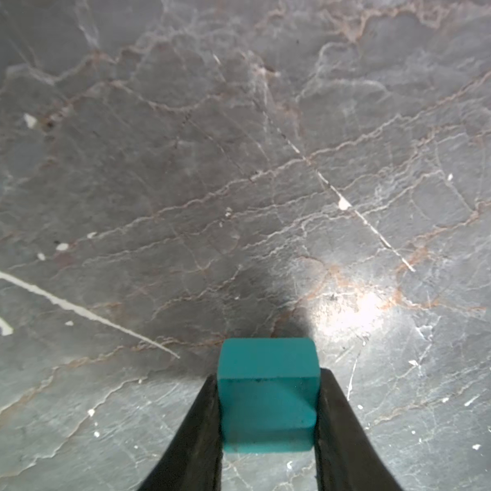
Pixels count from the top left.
[request] Is the teal block more than 56 mm wide, edge to edge?
[reply] No
